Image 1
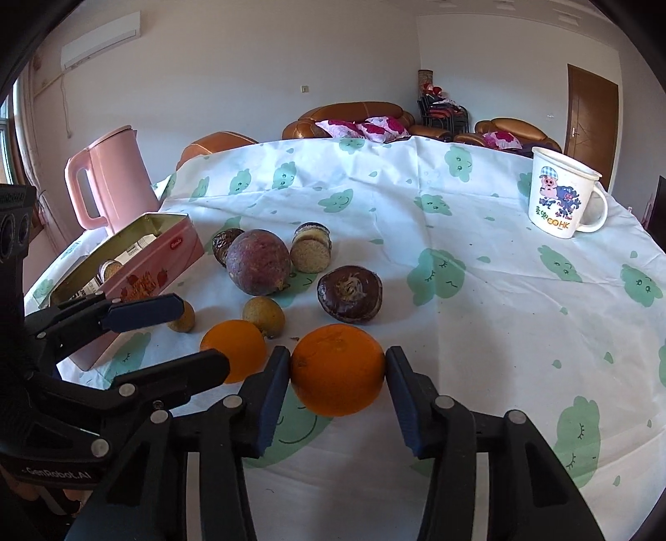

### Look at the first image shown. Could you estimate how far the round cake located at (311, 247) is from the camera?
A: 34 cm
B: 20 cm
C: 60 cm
B

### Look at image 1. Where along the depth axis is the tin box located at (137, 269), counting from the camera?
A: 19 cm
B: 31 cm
A

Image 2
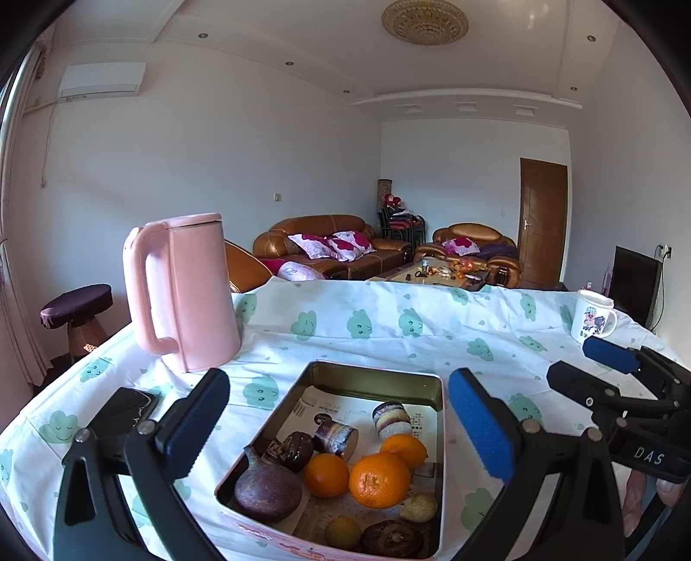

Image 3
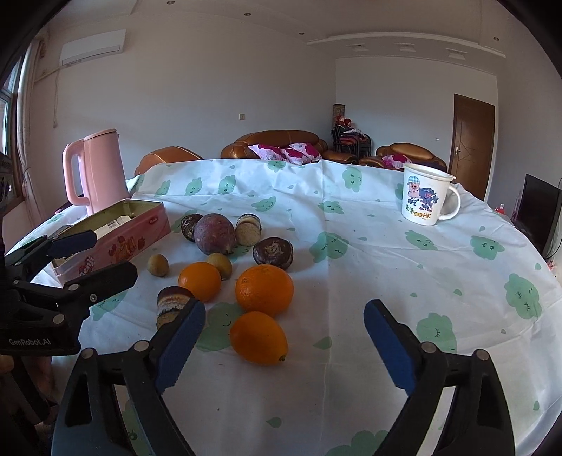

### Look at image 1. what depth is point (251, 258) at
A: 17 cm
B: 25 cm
A

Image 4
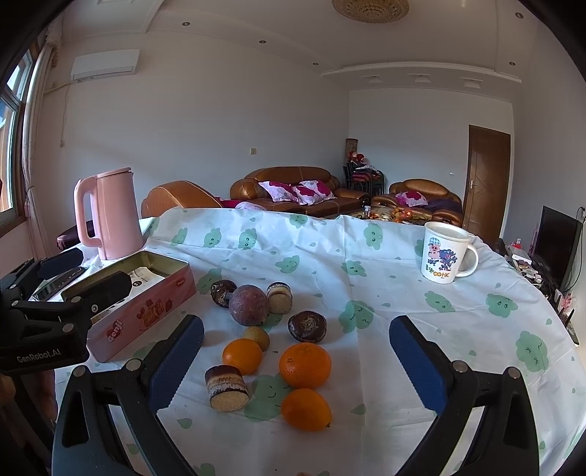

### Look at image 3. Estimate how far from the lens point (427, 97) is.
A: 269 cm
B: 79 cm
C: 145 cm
A

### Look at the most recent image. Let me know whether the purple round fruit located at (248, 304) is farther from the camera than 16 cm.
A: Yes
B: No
A

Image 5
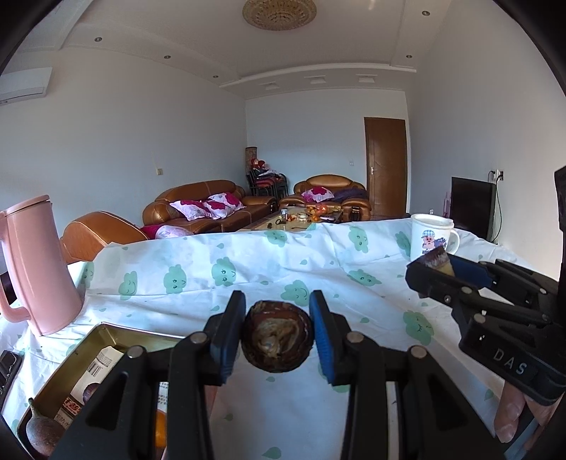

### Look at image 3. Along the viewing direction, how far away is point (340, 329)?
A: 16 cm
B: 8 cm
A

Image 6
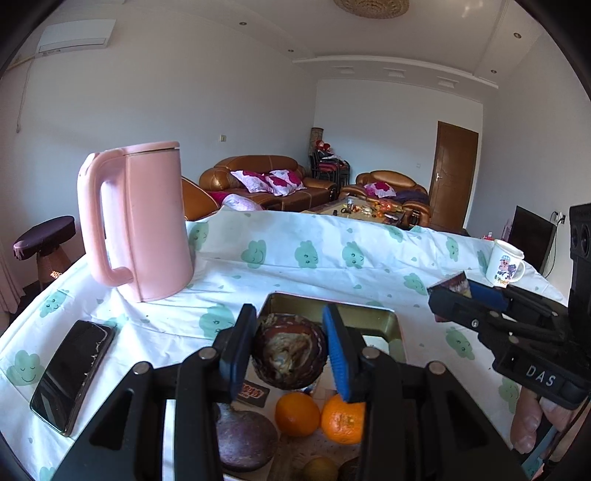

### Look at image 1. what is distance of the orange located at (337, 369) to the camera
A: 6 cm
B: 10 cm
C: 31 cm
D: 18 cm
B

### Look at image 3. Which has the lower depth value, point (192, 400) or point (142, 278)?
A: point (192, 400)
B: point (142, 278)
A

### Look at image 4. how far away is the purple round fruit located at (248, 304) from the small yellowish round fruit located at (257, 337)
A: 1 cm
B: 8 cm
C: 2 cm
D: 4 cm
D

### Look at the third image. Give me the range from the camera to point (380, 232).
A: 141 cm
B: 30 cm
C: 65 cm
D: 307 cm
B

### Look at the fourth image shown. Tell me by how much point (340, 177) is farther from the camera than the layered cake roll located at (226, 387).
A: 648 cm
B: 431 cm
B

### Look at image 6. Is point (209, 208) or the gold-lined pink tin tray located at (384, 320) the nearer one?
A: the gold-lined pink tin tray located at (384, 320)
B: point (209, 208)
A

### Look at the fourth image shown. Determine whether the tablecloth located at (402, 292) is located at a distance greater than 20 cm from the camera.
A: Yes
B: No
A

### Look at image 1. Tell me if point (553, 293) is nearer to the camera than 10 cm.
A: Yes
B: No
B

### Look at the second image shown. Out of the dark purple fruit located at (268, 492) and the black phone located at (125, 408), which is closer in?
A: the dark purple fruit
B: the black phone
A

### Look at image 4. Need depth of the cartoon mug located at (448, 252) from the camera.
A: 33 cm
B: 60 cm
A

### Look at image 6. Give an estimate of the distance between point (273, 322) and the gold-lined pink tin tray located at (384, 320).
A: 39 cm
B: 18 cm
B

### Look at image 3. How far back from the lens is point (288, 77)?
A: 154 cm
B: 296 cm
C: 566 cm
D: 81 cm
B

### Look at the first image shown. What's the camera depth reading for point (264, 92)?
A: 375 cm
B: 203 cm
B

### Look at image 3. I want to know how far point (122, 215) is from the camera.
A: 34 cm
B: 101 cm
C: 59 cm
A

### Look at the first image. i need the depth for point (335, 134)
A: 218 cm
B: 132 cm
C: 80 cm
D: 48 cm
A

